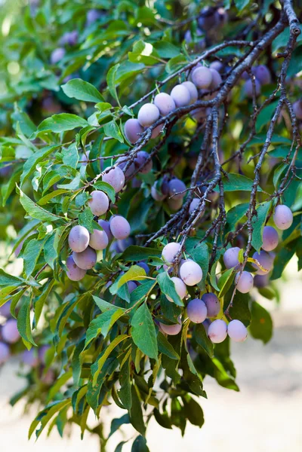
distance the small unripe plum at x=269, y=238 to the green leaf at x=144, y=331: 0.266 m
camera-nearest of the green leaf at x=144, y=331 and the small unripe plum at x=269, y=238: The green leaf
less depth (the point at x=157, y=197 vs the point at x=147, y=342): The point at x=147, y=342
distance from camera to the point at x=160, y=194: 1.299 m
